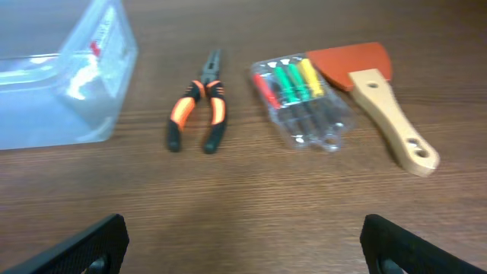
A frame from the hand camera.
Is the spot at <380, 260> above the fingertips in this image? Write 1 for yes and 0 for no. 0.
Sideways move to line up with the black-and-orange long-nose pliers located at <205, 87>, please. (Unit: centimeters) It comes to 4.3 cm left.
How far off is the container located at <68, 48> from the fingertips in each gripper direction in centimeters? It needs 13.9 cm left, 5.4 cm up and 13.4 cm forward.
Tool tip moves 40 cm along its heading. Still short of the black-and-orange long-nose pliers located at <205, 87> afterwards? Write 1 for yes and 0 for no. 0
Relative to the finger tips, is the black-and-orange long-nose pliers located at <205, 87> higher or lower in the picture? The black-and-orange long-nose pliers located at <205, 87> is higher in the picture.
